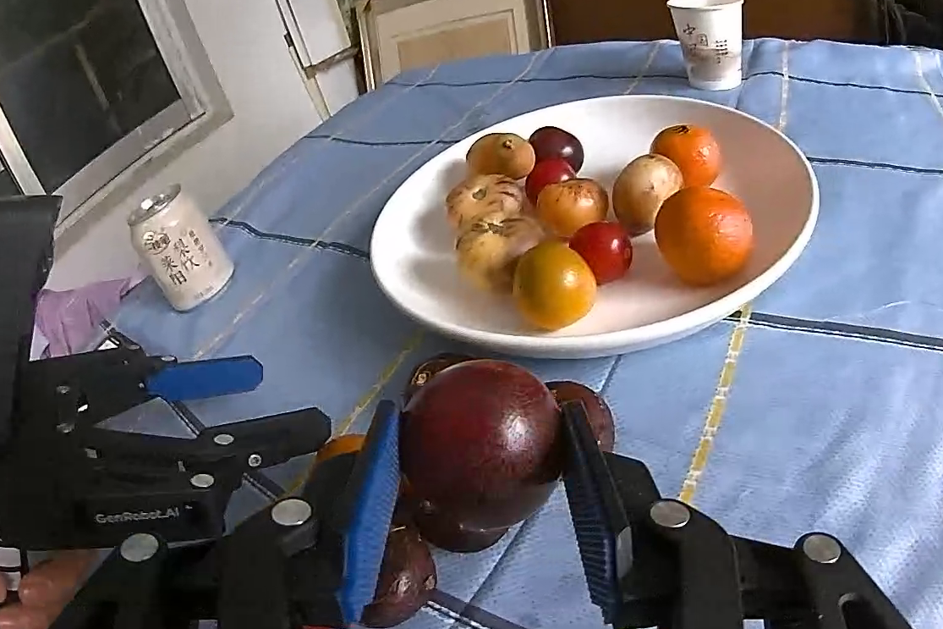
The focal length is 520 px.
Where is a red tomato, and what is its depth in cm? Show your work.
Position in the image: (604, 243)
Edges: (587, 223), (624, 273)
Apparent size = √((624 − 587)² + (273 − 223)²) = 62 px
Actual size ≈ 3.0 cm
Distance = focal length × actual size ÷ apparent size = 520 × 3.0 ÷ 62 = 25.2 cm
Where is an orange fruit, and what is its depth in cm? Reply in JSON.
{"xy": [702, 228], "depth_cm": 21.4}
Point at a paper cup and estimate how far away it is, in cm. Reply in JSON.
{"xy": [707, 21], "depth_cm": 38.6}
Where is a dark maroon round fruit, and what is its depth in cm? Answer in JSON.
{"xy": [552, 143], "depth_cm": 32.8}
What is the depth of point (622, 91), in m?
0.479
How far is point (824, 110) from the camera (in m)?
0.352
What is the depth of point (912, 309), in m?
0.188
